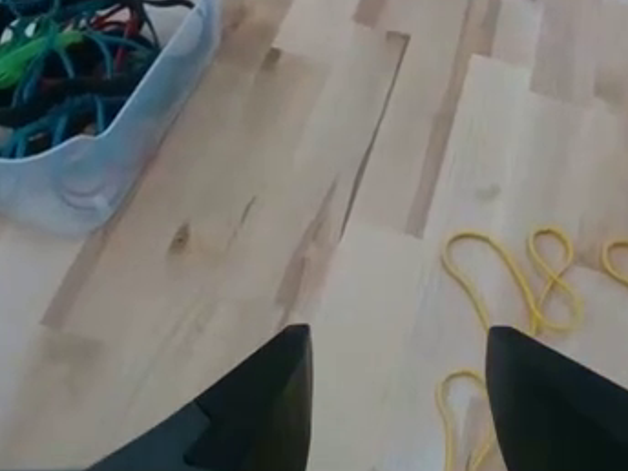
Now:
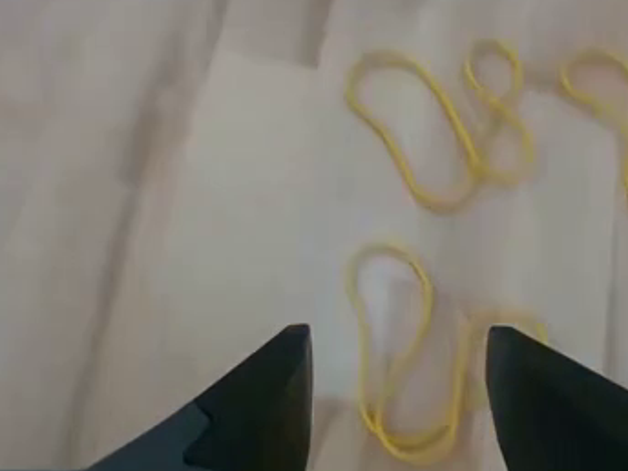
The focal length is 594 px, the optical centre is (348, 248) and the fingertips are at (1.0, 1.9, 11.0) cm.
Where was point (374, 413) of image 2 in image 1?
out of view
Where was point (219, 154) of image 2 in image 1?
[349, 293]
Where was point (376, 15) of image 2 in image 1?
[465, 204]
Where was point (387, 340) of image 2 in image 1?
[466, 443]
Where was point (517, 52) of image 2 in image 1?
[569, 237]
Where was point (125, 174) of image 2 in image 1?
[281, 299]
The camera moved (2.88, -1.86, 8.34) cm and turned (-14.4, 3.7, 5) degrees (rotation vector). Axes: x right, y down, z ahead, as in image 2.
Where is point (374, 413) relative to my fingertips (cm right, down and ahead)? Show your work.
Same point in image 1: out of view, so can't triangulate
Depth by eye ~ 21.3 cm
Right of the camera = (x - centre x) * depth / focal length = (374 - 348) * 21.3 / 594 = 0.9 cm
Down from the camera = (y - centre y) * depth / focal length = (413 - 248) * 21.3 / 594 = 5.9 cm
Offset = (right, down, depth) - fingertips = (0.9, 5.9, 21.3) - (1.0, 1.9, 11.0) = (-0.1, 4.0, 10.3) cm
Between the fingers? no
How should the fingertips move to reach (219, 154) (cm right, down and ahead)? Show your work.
Same point in image 1: (349, 293)
Lens distortion: small
Corrected for the turn = (349, 293) rotated by (14.4, -3.7, -5) degrees = (308, 144)
Shift in x = 308 - 219 = 89 px
Pixels from centre = 308 - 348 = -40 px
Depth = (focal length * move right - pixels from centre * move ahead) / shift = (594 * 2.88 - (-40) * 8.34) / 89 = (1710.72 - (-333.6)) / 89 = 2044.32 / 89 = 23.0 cm
Right of the camera = (x - centre x) * depth / focal length = (219 - 348) * 23.0 / 594 = -5.0 cm
Down from the camera = (y - centre y) * depth / focal length = (154 - 248) * 23.0 / 594 = -3.6 cm
Offset = (right, down, depth) - fingertips = (-5.0, -3.6, 23.0) - (1.0, 1.9, 11.0) = (-6.0, -5.5, 12.0) cm
Between the fingers? no
